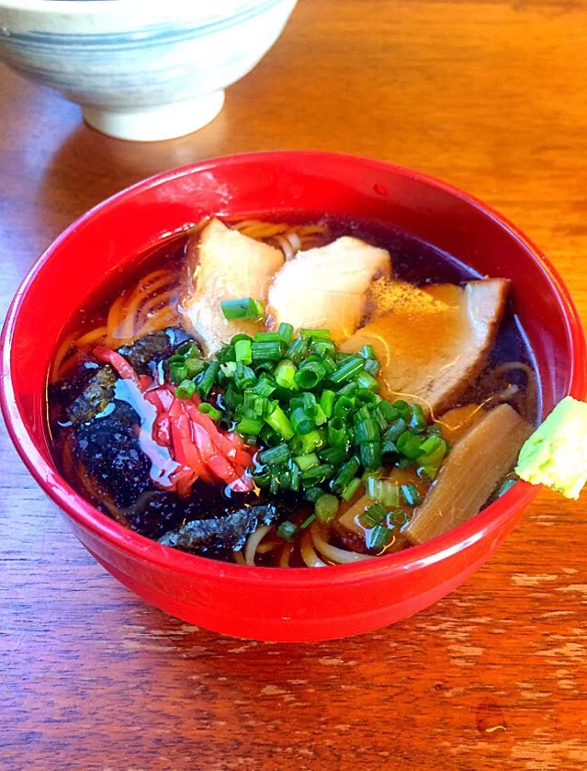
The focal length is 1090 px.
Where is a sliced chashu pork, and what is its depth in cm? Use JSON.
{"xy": [434, 339], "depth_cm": 32.6}
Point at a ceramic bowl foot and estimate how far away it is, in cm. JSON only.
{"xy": [155, 119], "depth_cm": 40.6}
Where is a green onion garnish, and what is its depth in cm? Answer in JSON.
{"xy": [313, 419], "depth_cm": 28.9}
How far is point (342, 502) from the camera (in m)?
0.286
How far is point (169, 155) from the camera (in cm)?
41.2
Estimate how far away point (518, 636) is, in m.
0.281
